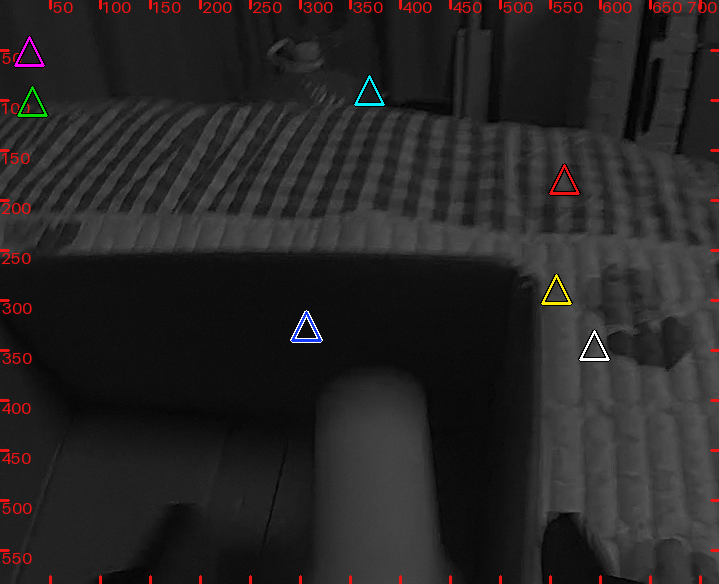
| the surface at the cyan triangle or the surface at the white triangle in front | the surface at the white triangle |
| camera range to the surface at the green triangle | 46.7 inches |
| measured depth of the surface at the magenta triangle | 44.6 inches |
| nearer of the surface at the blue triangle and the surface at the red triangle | the surface at the blue triangle |
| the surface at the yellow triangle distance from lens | 12.7 inches |
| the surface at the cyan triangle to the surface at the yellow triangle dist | 66.8 inches |
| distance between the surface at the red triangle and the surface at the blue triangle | 9.9 inches |
